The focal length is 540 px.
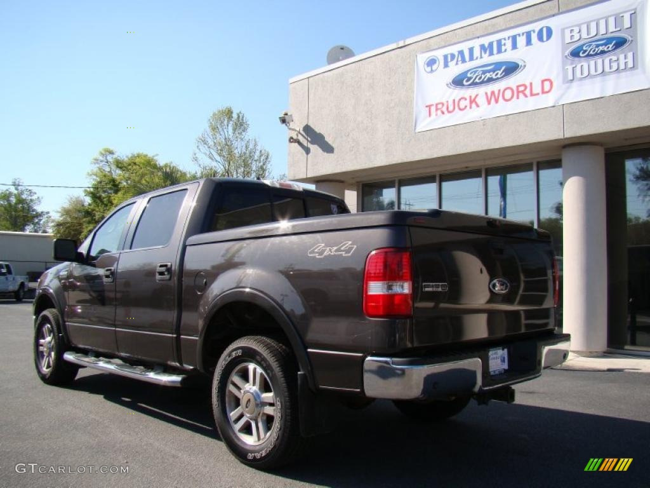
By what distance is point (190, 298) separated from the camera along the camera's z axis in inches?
165

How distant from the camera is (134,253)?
4934mm

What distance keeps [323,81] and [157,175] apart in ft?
88.6

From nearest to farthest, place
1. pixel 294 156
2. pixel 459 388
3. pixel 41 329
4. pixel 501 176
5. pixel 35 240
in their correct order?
pixel 459 388
pixel 41 329
pixel 501 176
pixel 294 156
pixel 35 240

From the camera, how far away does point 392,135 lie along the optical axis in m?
11.3

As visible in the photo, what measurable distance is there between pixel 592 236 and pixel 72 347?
26.5ft

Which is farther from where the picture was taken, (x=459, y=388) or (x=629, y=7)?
(x=629, y=7)

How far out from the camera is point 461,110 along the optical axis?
34.0 feet

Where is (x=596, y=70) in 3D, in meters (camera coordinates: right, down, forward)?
(4.42, -2.81, 8.74)

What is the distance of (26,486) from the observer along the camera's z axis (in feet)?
11.1

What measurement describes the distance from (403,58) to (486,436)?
882 centimetres

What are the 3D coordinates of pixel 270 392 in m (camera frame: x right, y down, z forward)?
(-0.36, 0.98, 3.54)

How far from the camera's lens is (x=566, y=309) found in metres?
9.30

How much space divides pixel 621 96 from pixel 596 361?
4203 mm

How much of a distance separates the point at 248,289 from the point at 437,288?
1268 mm

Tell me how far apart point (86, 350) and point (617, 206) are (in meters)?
9.12

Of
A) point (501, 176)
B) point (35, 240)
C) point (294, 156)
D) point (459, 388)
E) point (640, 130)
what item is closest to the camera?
point (459, 388)

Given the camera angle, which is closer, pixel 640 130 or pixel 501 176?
pixel 640 130

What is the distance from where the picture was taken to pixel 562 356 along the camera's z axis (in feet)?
13.4

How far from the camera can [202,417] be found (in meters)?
4.93

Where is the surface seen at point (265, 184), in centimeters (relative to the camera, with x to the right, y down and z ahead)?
(-56, -55, 502)

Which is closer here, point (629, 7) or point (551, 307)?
point (551, 307)

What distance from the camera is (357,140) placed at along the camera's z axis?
1195 cm
